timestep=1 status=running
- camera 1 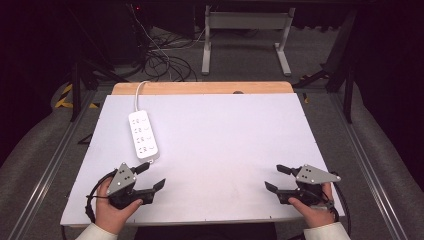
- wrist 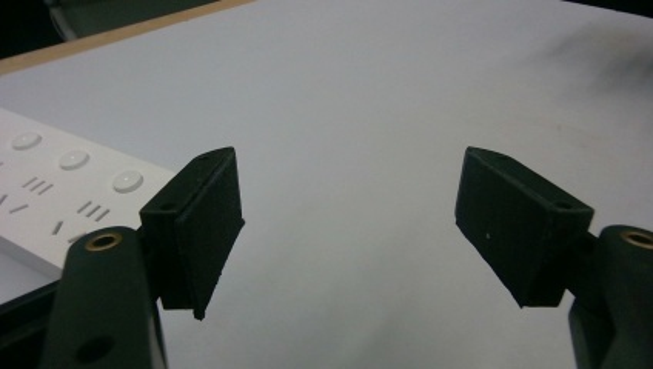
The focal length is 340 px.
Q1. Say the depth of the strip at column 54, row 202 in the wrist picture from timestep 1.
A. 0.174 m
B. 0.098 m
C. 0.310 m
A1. A.

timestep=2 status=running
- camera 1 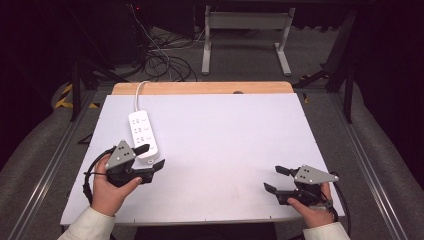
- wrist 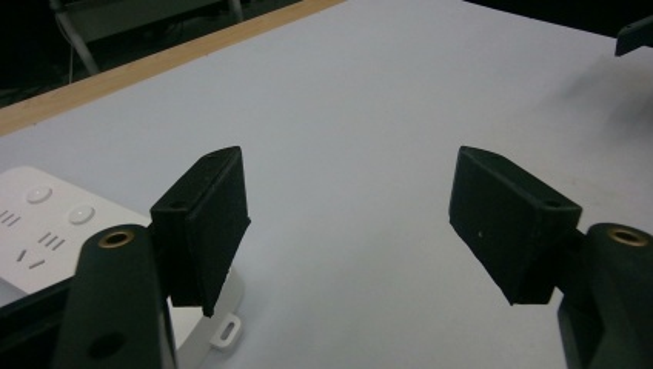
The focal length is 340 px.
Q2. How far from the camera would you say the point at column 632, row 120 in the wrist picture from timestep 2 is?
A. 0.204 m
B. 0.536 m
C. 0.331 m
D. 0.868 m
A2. C.

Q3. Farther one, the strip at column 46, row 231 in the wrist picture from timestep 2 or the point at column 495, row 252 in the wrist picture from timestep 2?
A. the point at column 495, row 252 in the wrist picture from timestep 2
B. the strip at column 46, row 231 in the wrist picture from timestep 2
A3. B.

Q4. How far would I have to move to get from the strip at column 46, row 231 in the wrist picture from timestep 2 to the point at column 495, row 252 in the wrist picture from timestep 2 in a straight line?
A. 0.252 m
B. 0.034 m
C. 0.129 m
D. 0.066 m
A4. A.

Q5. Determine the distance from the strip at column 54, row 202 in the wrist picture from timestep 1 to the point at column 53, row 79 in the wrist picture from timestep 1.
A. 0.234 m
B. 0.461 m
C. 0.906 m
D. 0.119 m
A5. A.

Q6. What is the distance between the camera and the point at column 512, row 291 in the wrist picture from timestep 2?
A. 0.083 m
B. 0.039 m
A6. A.

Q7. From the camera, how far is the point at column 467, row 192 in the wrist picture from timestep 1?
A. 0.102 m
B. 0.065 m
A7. A.

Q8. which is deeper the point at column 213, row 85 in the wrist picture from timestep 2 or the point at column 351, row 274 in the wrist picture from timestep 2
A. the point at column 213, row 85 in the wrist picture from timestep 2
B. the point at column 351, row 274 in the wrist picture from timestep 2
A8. A.

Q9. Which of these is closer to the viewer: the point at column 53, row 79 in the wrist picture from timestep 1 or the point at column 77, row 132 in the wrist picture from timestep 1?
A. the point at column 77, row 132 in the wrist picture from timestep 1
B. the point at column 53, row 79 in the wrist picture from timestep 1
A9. A.

